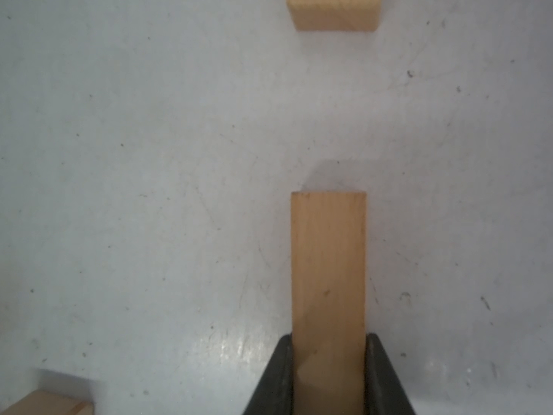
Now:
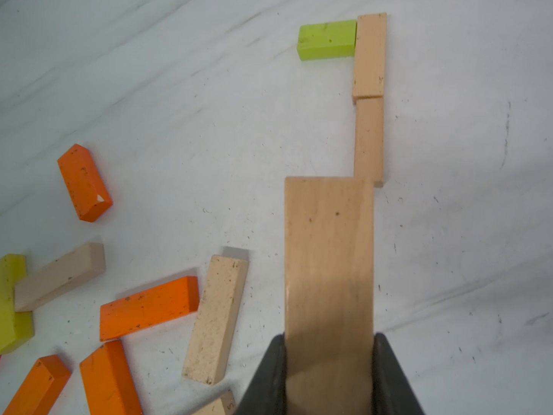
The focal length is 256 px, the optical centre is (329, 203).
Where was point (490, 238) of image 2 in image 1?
out of view
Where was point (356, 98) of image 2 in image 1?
[298, 7]
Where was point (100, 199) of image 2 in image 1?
out of view
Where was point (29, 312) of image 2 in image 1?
out of view
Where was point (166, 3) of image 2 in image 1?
out of view
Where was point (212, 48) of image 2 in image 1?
out of view
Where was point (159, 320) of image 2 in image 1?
out of view
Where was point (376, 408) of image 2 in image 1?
on the gripper
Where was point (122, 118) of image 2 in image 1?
out of view
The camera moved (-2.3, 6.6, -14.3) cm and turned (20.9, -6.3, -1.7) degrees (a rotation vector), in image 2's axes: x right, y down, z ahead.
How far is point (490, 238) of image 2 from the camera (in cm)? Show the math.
Match in image 1: out of view, so can't triangulate
Depth by eye ≈ 19.4 cm
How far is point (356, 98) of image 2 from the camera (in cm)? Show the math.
Match in image 1: (298, 7)
Lens distortion: small, but non-square pixels can throw off triangulation
Depth by eye ≈ 23.9 cm
